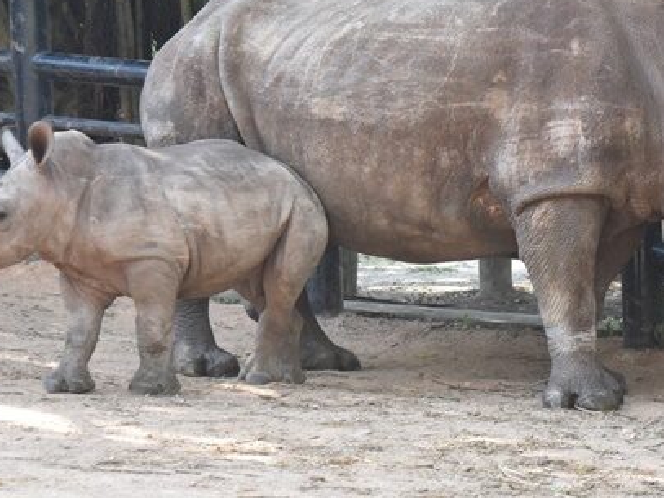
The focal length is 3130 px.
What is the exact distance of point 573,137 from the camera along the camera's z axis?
33.6ft

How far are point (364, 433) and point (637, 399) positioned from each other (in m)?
2.02

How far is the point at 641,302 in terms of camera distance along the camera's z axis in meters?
12.2

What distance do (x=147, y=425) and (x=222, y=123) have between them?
9.46 ft

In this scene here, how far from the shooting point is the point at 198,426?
8980 millimetres

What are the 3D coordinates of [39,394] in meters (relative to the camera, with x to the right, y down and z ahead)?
(-0.92, 0.46, 9.90)

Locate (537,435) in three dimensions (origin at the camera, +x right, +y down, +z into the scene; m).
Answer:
(0.60, 0.55, 9.21)

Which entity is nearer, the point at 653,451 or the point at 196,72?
the point at 653,451

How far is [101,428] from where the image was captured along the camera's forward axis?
346 inches

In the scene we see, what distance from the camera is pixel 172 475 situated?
305 inches

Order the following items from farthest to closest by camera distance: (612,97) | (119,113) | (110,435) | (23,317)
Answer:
(119,113), (23,317), (612,97), (110,435)

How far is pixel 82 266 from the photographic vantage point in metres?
10.2

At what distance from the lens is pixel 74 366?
1007 cm

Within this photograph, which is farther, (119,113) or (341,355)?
(119,113)

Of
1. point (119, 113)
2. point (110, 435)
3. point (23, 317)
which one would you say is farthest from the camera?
point (119, 113)

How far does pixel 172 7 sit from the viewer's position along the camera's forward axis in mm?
18056

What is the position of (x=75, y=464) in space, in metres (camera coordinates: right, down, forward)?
(-0.65, 0.54, 7.92)

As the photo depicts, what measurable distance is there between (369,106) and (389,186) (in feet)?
0.94

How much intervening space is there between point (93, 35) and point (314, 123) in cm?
696

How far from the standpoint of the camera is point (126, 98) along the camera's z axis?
1726 cm

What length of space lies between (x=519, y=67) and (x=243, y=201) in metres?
1.03

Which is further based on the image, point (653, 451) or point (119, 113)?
point (119, 113)

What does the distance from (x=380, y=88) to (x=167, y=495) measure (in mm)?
3801
